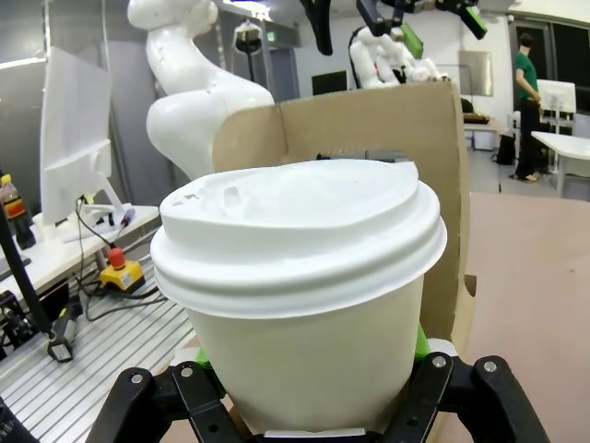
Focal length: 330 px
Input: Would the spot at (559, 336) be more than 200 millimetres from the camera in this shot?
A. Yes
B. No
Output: A.
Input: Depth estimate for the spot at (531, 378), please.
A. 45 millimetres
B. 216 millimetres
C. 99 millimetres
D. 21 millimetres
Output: B.
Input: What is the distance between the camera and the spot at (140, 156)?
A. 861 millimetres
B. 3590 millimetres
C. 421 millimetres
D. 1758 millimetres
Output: B.
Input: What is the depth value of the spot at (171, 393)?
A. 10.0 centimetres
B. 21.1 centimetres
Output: A.
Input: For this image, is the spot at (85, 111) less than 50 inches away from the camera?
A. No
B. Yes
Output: B.
